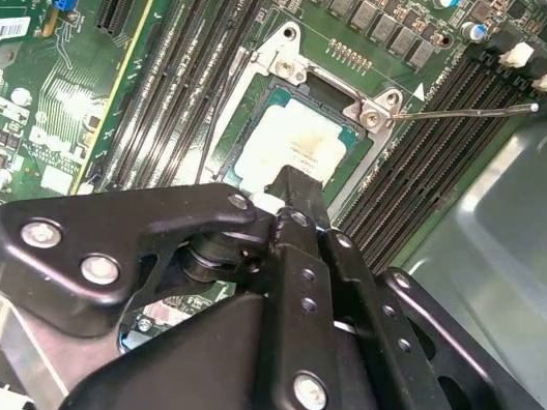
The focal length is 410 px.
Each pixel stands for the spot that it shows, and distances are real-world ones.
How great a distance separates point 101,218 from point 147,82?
121 millimetres

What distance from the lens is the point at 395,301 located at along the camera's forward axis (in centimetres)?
10.3

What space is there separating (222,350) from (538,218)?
0.527 feet

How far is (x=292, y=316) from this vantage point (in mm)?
76

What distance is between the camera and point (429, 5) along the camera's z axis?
177 millimetres

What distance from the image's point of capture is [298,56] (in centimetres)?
18.2

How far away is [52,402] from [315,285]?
5.3cm

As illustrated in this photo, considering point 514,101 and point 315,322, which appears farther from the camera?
point 514,101

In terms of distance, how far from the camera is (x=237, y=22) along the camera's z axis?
17.6 centimetres

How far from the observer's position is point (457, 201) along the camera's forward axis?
0.22m

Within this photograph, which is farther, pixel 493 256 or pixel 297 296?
pixel 493 256

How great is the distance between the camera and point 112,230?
0.08 m

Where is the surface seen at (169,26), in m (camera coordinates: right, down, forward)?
(-0.044, -0.076, 0.174)

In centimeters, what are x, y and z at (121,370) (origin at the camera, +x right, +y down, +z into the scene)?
(-2.2, 2.4, 5.8)

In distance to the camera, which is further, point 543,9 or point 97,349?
point 543,9

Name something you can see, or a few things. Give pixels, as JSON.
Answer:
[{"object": "thin retaining lever", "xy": [465, 113]}]

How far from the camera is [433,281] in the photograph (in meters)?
0.21

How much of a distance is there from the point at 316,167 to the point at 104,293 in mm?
146
